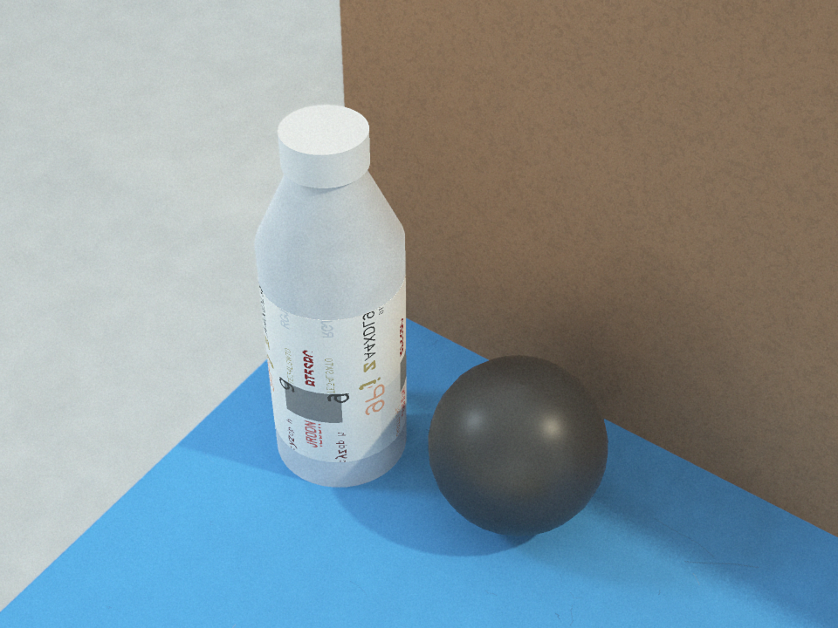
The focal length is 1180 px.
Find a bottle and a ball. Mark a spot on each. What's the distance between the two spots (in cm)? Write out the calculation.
Bottle: at (333, 303), depth ~ 40.2 cm
Ball: at (518, 446), depth ~ 40.5 cm
Difference in the image plane ~ 8.0 cm
Depth difference = 40.5 - 40.2 = 0.3 cm
Straight-line distance = sqrt(difference in the image plane**2 + depth difference**2) = sqrt(8.0**2 + 0.3**2) = 8.0 cm
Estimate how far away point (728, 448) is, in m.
0.459
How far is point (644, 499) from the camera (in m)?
0.462
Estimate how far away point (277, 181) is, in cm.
195.2
